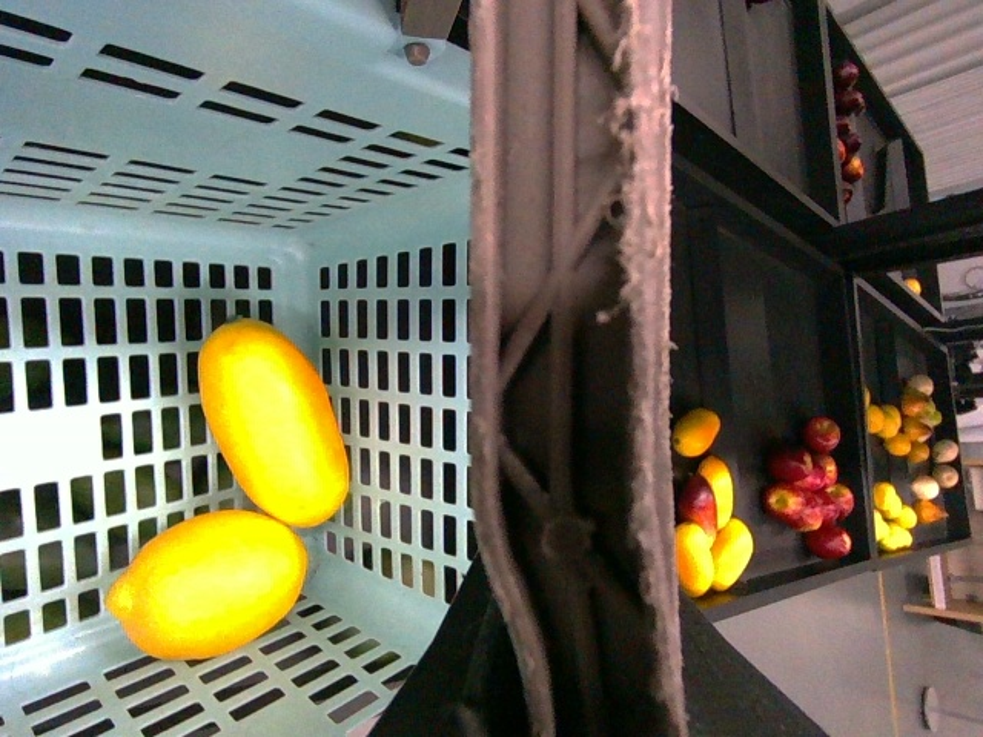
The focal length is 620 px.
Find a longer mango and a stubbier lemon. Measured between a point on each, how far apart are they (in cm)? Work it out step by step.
Longer mango: pixel (274, 419), depth ≈ 29.0 cm
Stubbier lemon: pixel (208, 584), depth ≈ 27.4 cm
Gap across the image ≈ 7.7 cm
Depth gap = 29.0 − 27.4 = 1.6 cm
Straight-line distance = √(gap across the image² + depth gap²) = √(7.7² + 1.6²) = 7.9 cm
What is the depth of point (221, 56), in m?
0.154
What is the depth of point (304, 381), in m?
0.304
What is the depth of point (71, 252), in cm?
27.8
